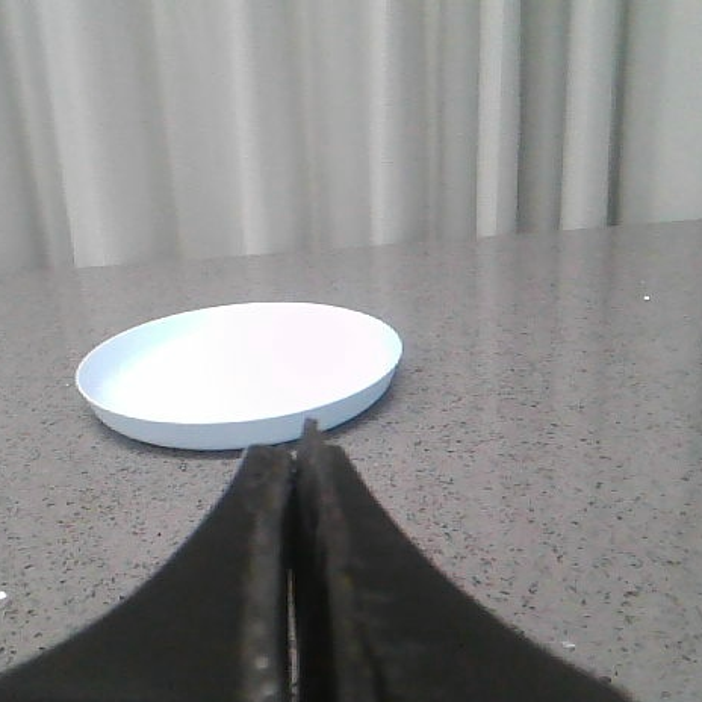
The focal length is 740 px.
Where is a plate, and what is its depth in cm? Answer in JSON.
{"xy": [239, 371], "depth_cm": 45.0}
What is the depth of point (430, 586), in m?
0.08
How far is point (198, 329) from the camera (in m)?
0.50
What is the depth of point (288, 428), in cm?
34.6
